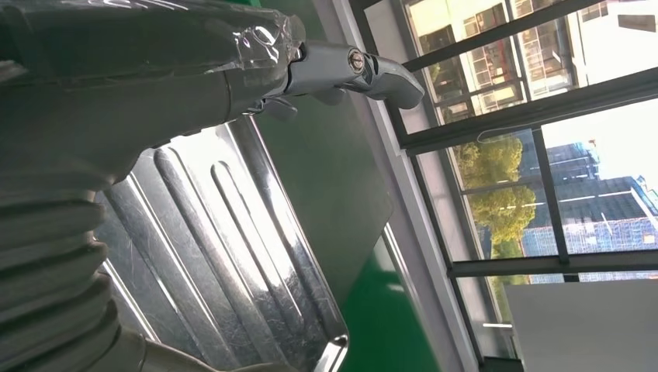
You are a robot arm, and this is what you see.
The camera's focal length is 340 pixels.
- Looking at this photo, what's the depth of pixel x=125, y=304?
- Roughly 0.232 meters.
